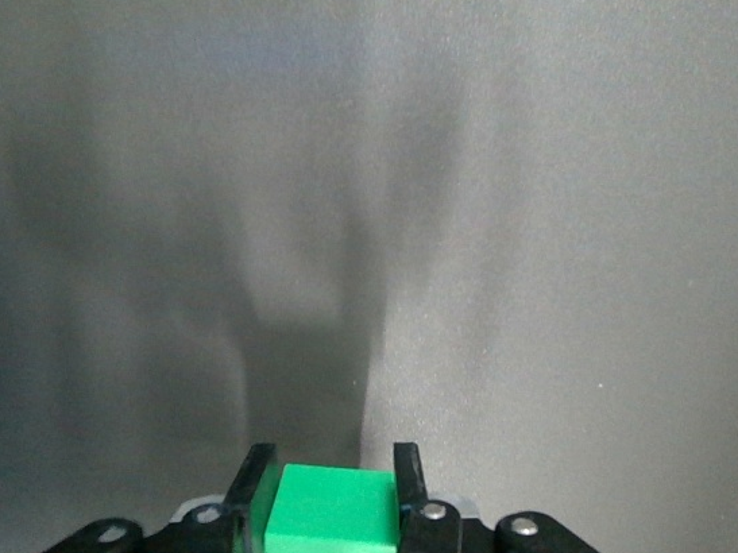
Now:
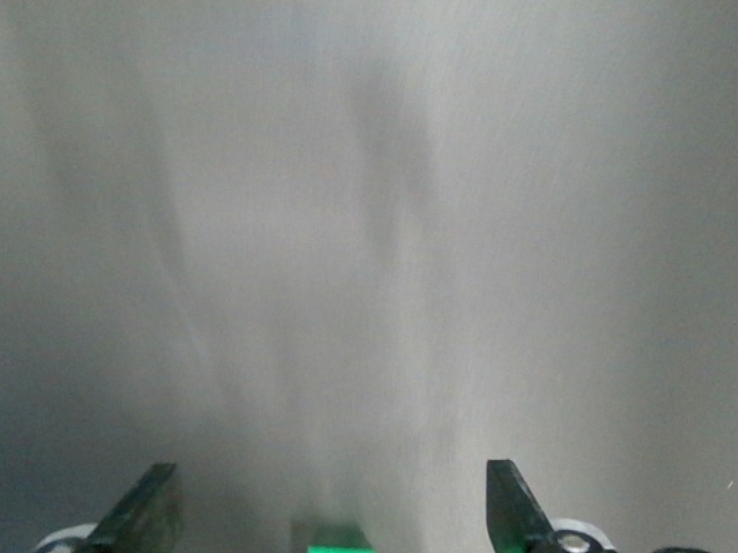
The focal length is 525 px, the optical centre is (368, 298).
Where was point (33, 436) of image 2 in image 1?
out of view
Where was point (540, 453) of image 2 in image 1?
[639, 378]
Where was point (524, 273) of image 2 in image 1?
[692, 124]
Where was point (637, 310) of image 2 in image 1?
out of view
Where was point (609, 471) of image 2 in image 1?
[714, 413]
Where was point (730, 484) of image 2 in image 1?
out of view
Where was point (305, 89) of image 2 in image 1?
out of view
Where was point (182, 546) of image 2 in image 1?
[144, 434]
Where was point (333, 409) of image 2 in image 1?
[389, 275]
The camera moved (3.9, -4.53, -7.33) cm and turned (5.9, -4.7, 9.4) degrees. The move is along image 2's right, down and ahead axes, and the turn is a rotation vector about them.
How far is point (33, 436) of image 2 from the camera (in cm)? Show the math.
Match in image 1: out of view, so can't triangulate
Depth by eye ≈ 25.5 cm
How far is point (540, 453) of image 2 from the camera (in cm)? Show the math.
Match in image 1: (639, 378)
Lens distortion: small
Without the rotation = (639, 378) rotated by (-5.9, 4.7, -9.4) degrees = (716, 387)
Disparity in x = 716 - 540 = 176 px
Pixels from centre = 716 - 368 = 348 px
Depth = (focal length · move right - pixels from centre · move ahead) / disparity = (525 · 3.9 - 348 · (-7.33)) / 176 = (2047.5 - (-2550.84)) / 176 = 4598.34 / 176 = 26.1 cm
